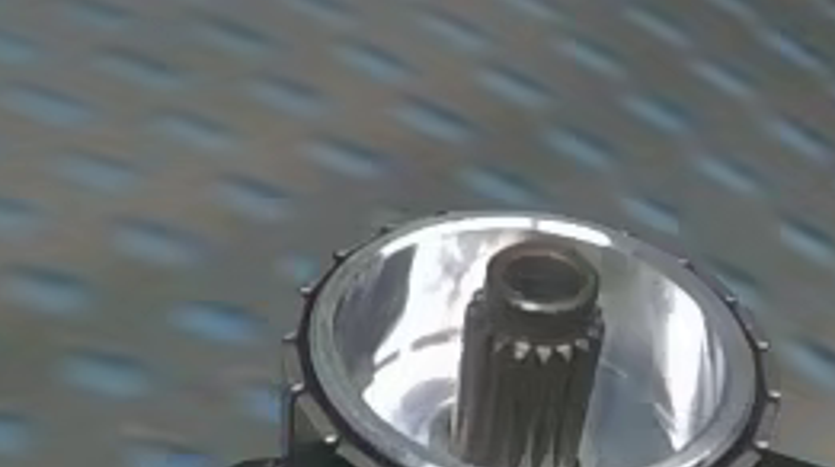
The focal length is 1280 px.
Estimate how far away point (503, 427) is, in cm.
9.0
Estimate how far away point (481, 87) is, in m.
0.20
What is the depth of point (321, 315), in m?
0.10
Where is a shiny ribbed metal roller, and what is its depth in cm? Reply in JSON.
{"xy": [532, 401], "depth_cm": 8.8}
